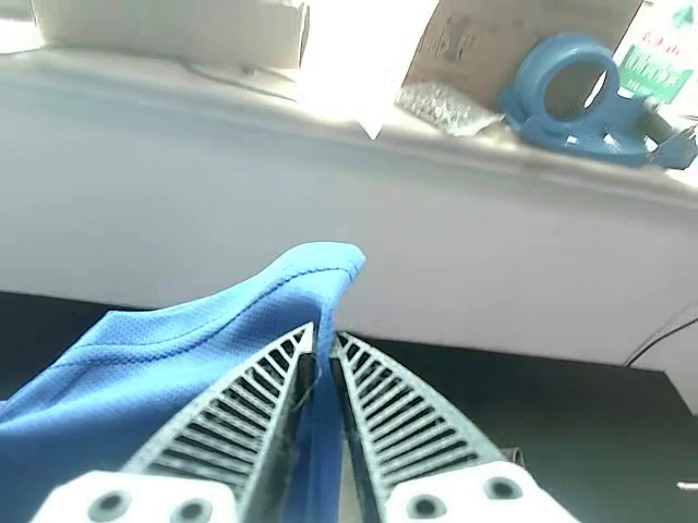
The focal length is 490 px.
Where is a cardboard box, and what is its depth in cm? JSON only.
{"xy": [513, 37], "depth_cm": 47.0}
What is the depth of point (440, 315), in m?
0.56
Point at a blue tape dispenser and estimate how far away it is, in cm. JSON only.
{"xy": [594, 98], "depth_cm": 49.0}
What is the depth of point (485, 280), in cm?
53.0
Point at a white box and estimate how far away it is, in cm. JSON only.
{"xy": [165, 26], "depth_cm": 37.3}
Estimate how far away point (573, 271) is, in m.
0.53
